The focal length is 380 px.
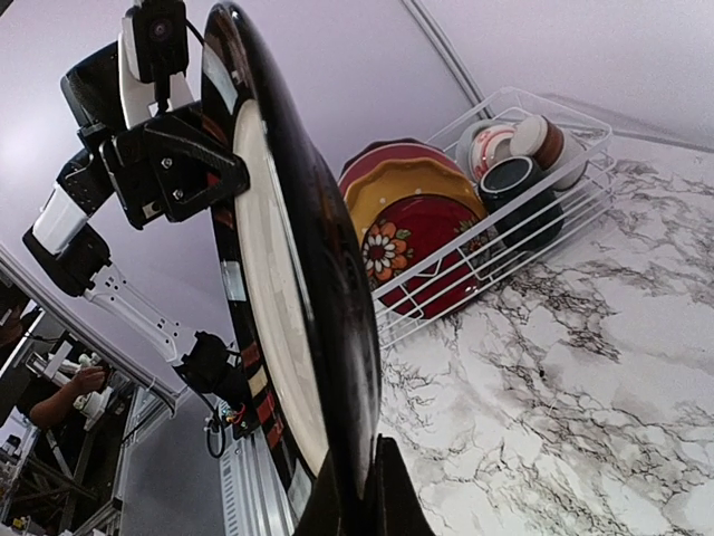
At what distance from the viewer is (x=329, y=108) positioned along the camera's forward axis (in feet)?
2.466

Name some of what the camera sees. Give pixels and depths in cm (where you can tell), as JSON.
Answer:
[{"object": "rack", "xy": [536, 240], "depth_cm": 41.5}, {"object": "plate", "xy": [290, 290]}]

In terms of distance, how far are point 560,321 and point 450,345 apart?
0.455ft

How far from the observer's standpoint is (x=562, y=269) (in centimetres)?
40.8

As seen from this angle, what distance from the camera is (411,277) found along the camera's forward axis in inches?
16.20

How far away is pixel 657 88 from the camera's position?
371mm

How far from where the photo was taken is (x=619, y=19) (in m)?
0.345

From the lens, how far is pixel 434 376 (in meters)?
0.433

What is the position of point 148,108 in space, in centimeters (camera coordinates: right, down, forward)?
(-13.0, -10.2, 21.4)

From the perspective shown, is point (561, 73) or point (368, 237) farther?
point (561, 73)

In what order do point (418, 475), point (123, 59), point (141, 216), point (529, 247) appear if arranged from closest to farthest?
point (123, 59) < point (141, 216) < point (418, 475) < point (529, 247)

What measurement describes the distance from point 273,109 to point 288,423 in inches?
6.84

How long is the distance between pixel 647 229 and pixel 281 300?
1.365 feet

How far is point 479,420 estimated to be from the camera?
353 mm

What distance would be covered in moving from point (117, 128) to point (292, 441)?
26.4 centimetres

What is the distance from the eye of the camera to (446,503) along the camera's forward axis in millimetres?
308

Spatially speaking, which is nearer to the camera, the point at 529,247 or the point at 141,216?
the point at 141,216

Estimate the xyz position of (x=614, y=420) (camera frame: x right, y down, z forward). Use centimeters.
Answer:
(22.9, 13.4, 25.8)
